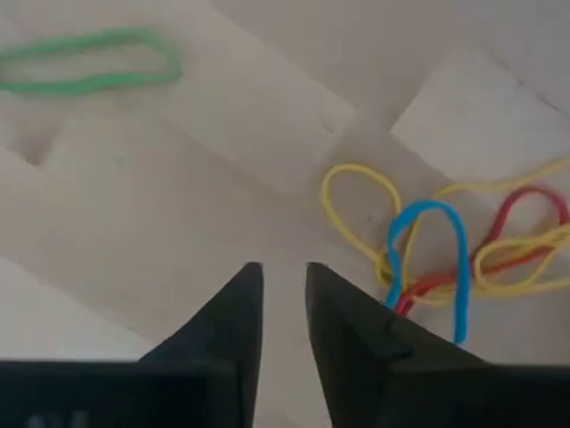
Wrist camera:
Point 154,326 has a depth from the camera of 175 millimetres.
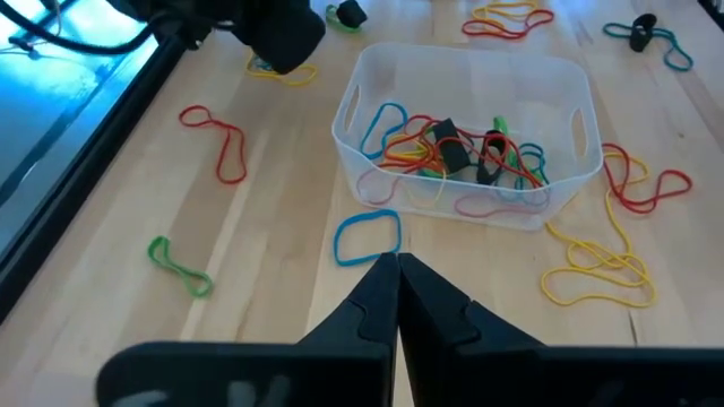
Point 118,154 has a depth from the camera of 385 millimetres.
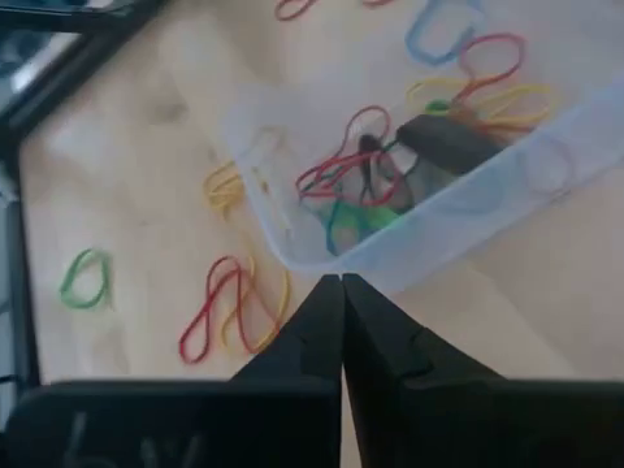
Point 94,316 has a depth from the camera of 348 millimetres.
